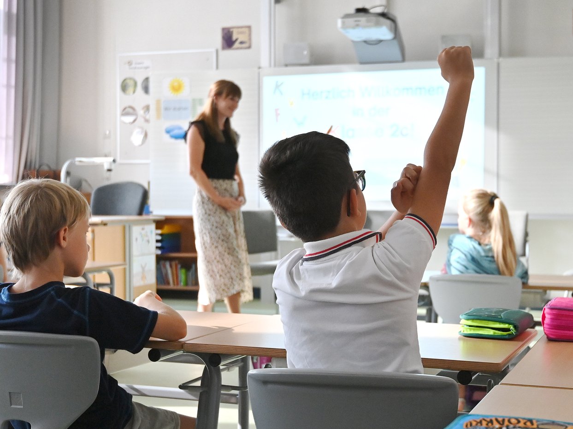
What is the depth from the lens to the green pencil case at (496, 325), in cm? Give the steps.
Edges: (460, 321), (533, 325)
True span parallel to the image plane ≈ 18.8 cm
Apparent span = sqrt((533 - 460)^2 + (325 - 321)^2) = 73 px
Focal length ≈ 780 px
Depth = focal length * true span / apparent span = 780 * 18.8 / 73 = 200.9 cm
